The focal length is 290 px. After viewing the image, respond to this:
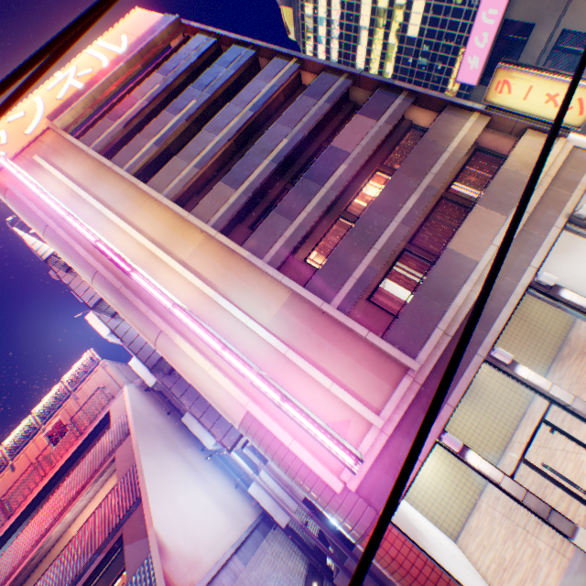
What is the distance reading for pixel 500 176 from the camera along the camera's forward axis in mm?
10602

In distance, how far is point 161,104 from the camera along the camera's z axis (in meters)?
17.2

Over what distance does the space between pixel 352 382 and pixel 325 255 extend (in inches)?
222

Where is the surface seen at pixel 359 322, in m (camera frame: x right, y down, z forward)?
(2.47, 1.11, 10.89)

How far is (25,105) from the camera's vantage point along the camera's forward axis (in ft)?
61.0

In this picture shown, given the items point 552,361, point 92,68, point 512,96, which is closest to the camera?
point 512,96

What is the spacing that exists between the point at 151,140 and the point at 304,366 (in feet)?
45.5

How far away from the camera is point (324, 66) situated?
1452 centimetres

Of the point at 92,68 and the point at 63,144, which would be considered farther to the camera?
the point at 92,68

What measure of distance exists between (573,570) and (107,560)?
14.4 meters

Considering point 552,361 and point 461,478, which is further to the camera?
point 552,361

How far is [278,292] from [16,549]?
16227 millimetres

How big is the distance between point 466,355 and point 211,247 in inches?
388

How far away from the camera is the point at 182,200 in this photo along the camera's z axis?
14.3 m

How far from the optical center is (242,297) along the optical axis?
10.9 m

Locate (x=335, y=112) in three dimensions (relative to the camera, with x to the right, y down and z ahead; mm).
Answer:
(2177, -9248, 14984)

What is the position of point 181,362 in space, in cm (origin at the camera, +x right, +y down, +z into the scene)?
(-397, 247, 1046)

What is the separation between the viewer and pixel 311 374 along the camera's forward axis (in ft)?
29.8

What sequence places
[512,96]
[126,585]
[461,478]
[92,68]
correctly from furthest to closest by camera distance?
1. [92,68]
2. [461,478]
3. [512,96]
4. [126,585]

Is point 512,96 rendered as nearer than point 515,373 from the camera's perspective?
No

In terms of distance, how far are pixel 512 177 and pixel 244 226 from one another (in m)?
10.6

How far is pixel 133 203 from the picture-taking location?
13.8 m

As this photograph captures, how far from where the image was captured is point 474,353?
880 centimetres
